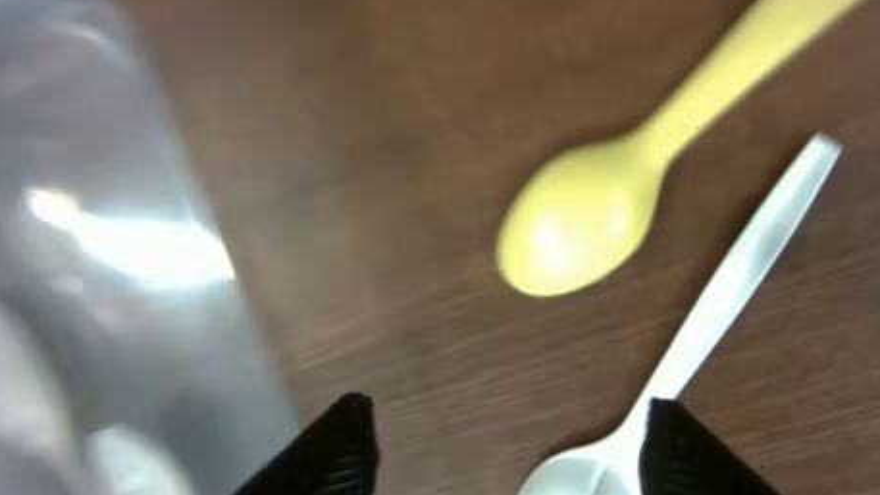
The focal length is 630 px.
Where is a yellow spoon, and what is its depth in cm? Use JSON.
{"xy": [576, 226], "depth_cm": 16.9}
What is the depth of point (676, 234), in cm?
17.8
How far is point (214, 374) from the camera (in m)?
0.207
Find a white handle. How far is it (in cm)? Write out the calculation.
Position in the image: (755, 249)
Edge pixels: (627, 437), (832, 141)
Span in pixels = sqrt((832 - 627)**2 + (437 - 141)**2) = 360 px
True span ~ 10.3 cm
Distance = focal length * true span / span in pixels = 630 * 10.3 / 360 = 18.0 cm
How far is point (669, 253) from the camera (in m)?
0.179
